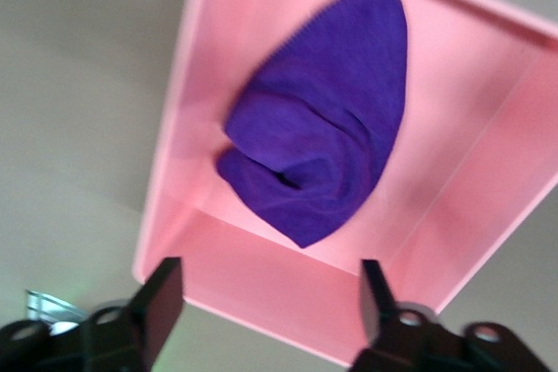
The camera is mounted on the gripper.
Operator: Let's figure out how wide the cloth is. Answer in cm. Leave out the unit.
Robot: 13.2
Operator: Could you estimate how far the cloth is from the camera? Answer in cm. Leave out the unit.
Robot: 32.2
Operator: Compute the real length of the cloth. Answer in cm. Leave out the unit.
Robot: 21.5
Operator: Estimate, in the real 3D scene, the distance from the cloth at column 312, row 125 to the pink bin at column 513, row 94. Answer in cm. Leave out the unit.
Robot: 16.3
